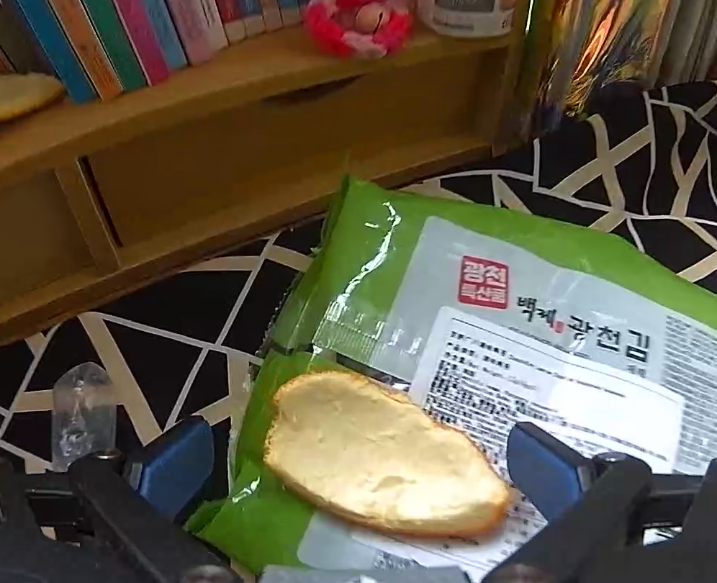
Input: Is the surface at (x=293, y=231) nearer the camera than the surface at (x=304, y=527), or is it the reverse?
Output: The surface at (x=304, y=527)
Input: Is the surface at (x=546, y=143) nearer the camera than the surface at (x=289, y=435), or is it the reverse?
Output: The surface at (x=289, y=435)
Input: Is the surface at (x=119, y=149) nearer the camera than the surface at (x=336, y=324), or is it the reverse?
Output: The surface at (x=336, y=324)
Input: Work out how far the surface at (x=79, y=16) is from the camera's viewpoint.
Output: Approximately 174 millimetres
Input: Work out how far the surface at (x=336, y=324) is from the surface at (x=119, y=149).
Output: Approximately 130 millimetres
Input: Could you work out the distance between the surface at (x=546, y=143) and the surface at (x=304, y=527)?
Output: Approximately 234 millimetres
